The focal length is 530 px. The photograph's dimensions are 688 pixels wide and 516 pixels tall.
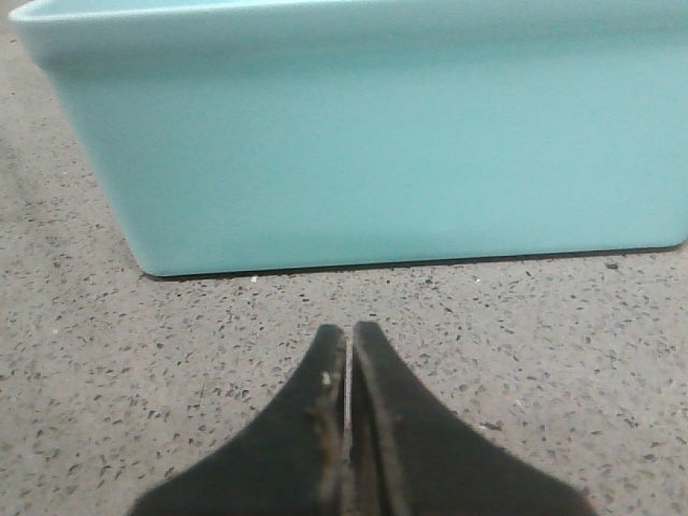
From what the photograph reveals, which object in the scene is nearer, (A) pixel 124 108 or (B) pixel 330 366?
(B) pixel 330 366

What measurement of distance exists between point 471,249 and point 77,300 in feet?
0.516

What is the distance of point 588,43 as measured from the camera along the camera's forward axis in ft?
0.516

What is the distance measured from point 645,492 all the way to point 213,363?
5.18 inches

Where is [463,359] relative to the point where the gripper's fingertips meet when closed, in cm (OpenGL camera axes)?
(4.0, -0.8, -6.0)

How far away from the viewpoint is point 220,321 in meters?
0.197

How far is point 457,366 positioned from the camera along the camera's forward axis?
0.175 meters

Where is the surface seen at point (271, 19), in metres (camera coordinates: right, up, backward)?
(-0.021, 0.061, -0.151)

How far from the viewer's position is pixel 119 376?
0.587 ft

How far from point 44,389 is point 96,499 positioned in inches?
1.95

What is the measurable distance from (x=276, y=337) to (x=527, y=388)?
8.5 cm

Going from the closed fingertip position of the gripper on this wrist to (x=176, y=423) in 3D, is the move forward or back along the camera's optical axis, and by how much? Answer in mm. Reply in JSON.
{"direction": "forward", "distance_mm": 46}

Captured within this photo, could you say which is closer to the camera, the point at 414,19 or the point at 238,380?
the point at 414,19

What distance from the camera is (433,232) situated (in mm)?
203

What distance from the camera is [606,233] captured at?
0.205 metres

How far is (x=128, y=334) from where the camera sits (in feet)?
0.638

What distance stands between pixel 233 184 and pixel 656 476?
0.153 metres

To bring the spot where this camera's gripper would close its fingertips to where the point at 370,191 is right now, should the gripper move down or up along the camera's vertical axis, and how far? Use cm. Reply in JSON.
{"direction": "up", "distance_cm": 4.9}

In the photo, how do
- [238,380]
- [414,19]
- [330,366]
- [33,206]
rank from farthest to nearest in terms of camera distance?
[33,206], [238,380], [414,19], [330,366]

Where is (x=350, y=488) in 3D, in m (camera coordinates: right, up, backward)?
(0.002, -0.066, -0.140)

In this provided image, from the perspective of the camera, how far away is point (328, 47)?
0.156 metres

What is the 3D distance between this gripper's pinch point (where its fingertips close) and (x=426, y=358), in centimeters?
6.8

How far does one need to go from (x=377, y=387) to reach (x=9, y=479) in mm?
128

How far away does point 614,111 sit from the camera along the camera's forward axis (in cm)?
17.2

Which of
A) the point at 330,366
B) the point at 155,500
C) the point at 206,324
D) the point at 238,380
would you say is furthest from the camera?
the point at 206,324

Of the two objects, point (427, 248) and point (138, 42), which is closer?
point (138, 42)

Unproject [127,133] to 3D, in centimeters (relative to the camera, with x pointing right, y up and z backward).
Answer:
(-7.0, 3.3, -17.3)
